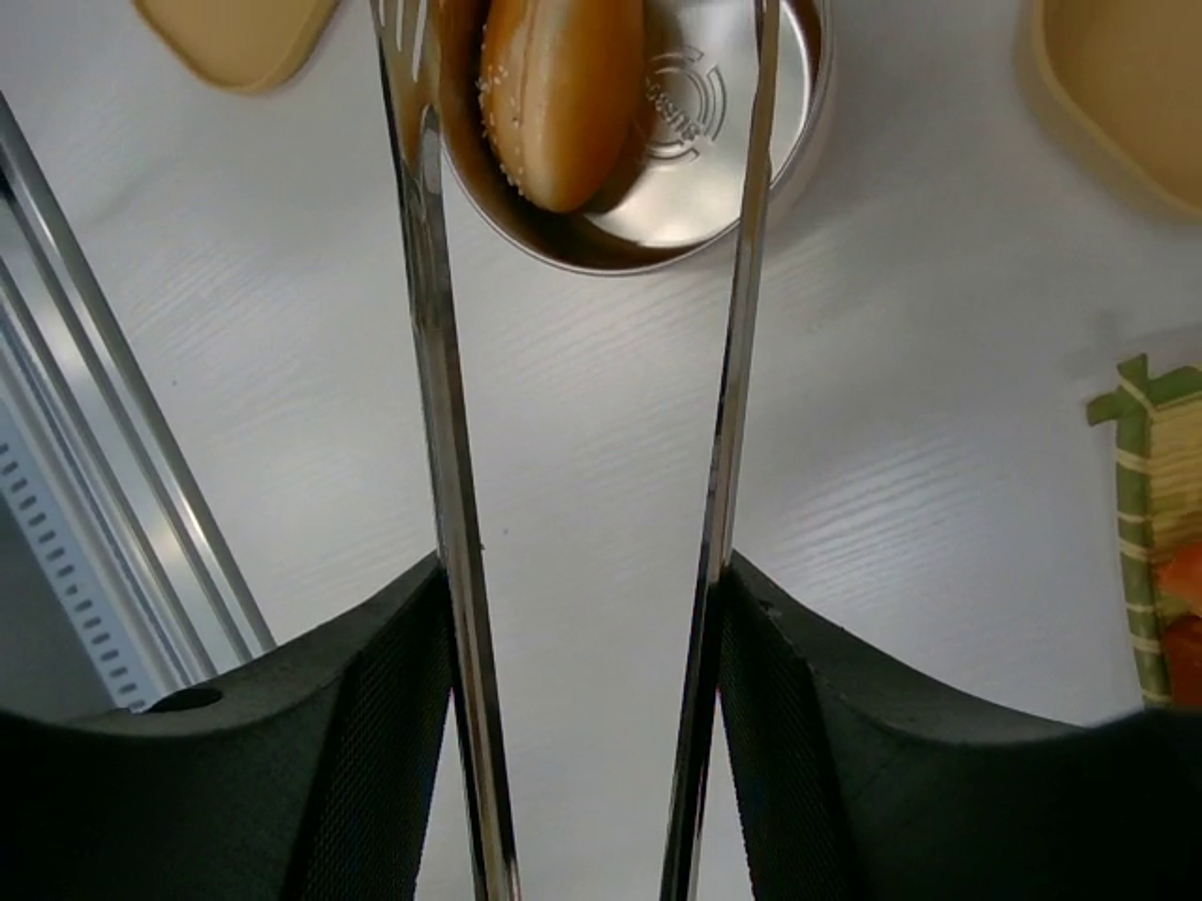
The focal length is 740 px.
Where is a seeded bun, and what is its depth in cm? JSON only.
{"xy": [554, 96], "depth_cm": 21.1}
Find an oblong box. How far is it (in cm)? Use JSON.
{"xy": [1127, 77], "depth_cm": 20.9}
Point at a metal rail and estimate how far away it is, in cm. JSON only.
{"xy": [94, 432], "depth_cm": 38.8}
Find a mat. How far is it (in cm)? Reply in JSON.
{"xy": [1144, 479], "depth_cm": 22.1}
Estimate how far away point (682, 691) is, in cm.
30.7
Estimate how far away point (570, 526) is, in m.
0.31
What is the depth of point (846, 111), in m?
0.24
